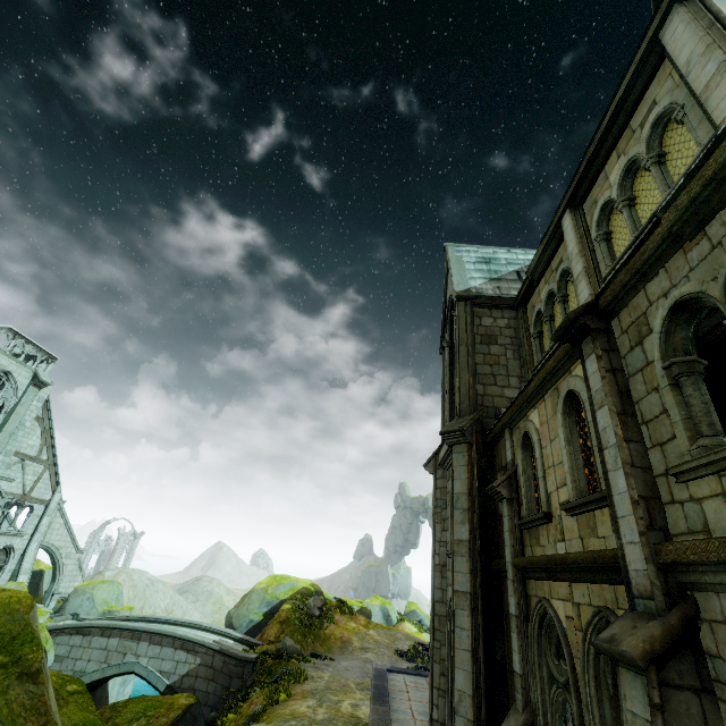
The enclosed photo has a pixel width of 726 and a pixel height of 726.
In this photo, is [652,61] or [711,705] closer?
[711,705]

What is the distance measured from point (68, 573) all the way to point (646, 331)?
3881 centimetres

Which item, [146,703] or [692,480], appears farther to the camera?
[146,703]

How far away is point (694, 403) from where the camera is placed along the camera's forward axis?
4.09 m

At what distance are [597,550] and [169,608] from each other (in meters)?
65.8

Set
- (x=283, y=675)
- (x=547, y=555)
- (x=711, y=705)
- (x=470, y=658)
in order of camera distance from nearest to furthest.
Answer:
(x=711, y=705), (x=547, y=555), (x=470, y=658), (x=283, y=675)

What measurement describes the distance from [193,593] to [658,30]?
78.1 metres

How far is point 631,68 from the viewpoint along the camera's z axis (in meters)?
7.48

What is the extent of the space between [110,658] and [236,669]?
6521mm

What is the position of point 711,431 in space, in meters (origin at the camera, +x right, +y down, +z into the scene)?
(3.76, 0.74, 3.91)

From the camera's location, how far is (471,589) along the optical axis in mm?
9320

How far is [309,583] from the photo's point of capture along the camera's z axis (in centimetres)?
2830

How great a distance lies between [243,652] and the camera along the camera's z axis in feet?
60.8

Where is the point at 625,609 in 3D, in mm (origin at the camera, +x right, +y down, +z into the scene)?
(3467, 3258, 4793)

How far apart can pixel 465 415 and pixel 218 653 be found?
17790mm

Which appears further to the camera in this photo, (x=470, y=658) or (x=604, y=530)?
(x=470, y=658)

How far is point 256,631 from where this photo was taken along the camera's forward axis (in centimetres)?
2405

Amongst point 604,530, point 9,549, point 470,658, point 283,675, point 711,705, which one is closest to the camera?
point 711,705

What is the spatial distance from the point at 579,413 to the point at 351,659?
20611 mm

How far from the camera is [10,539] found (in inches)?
923

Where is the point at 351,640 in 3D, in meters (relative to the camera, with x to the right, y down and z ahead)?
(-0.74, 17.18, 22.48)

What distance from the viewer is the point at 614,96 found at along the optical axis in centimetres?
800

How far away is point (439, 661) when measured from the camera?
11.6 m
